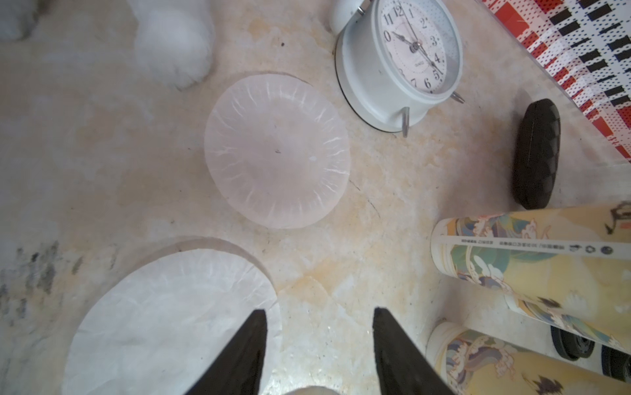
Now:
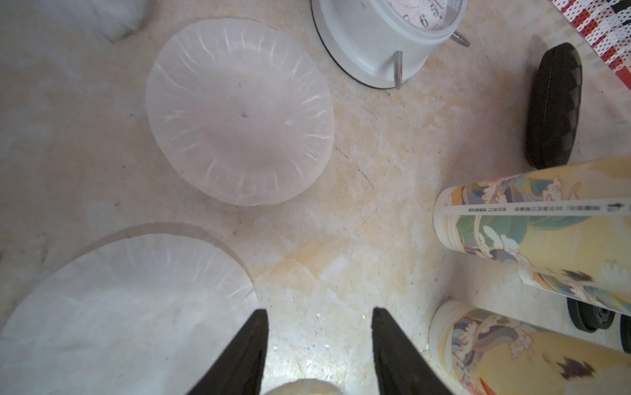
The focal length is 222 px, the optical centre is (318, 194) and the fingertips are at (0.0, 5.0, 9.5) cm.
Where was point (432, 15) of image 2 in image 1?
[434, 78]
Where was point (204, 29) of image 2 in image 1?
[252, 82]
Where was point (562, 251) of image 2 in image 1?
[537, 281]
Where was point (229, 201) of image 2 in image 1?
[262, 223]
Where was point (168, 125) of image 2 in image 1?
[219, 158]
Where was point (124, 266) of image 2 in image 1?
[175, 275]
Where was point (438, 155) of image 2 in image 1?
[436, 190]
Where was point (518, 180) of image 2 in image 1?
[503, 219]
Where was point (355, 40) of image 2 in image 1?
[371, 95]
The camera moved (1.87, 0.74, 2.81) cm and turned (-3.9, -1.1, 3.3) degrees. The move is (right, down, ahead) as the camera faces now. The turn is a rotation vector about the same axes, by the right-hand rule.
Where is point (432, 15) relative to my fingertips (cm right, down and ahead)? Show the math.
Same point in image 1: (434, 78)
Lens distortion: small
With the camera's turn undone = (434, 78) rotated by (3.9, 1.1, -3.3) degrees = (437, 50)
Disparity in y = 50 − 15 = 35 px
Pixels from centre = 50 − 194 = -144 px
Depth = (focal length × move down − pixels from centre × move ahead) ÷ disparity = (222 × 0.74 − (-144) × 2.81) ÷ 35 = (164.28 − (-404.64)) ÷ 35 = 568.92 ÷ 35 = 16.3 cm
Right of the camera ≈ 8.3 cm
Down from the camera ≈ -12.4 cm
Offset = (right, down, depth) − fingertips = (8.3, -12.4, 16.3) − (0.0, 5.0, 9.5) = (8.3, -17.4, 6.8) cm
Would closing now pinch that exact spot? no
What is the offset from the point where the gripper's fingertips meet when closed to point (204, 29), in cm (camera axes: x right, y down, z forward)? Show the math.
Same point in image 1: (252, 82)
Lens distortion: small
With the camera's turn undone = (252, 82) rotated by (3.9, 1.1, -3.3) degrees = (247, 67)
Disparity in x = 247 − 204 = 43 px
Pixels from centre = 247 − 318 = -71 px
Depth = (focal length × move right − pixels from centre × move ahead) ÷ disparity = (222 × 1.87 − (-71) × 2.81) ÷ 43 = (415.14 − (-199.51)) ÷ 43 = 614.65 ÷ 43 = 14.3 cm
Right of the camera ≈ -7.4 cm
Down from the camera ≈ -10.0 cm
Offset = (right, down, depth) − fingertips = (-7.4, -10.0, 14.3) − (0.0, 5.0, 9.5) = (-7.4, -15.0, 4.8) cm
Would closing now pinch that exact spot? no
